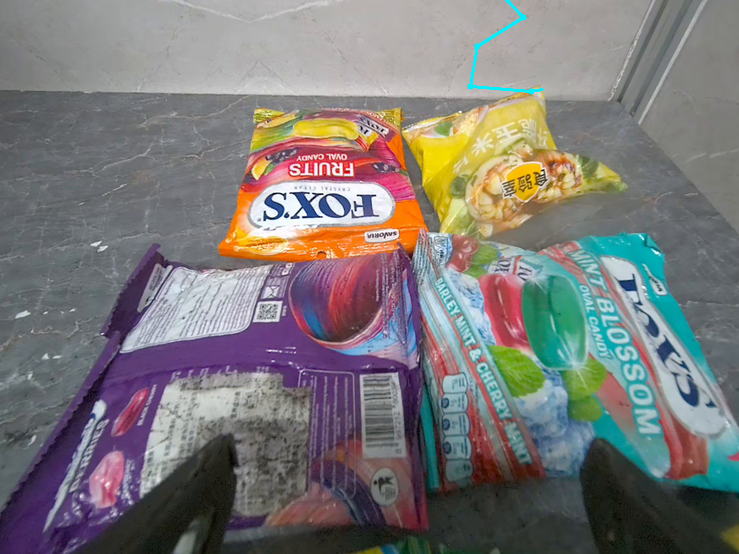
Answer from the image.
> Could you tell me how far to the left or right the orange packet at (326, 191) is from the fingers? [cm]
6.2 to the left
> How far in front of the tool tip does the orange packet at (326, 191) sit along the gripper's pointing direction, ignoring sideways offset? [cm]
17.1
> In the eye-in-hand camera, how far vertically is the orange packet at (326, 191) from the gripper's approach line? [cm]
1.4 up
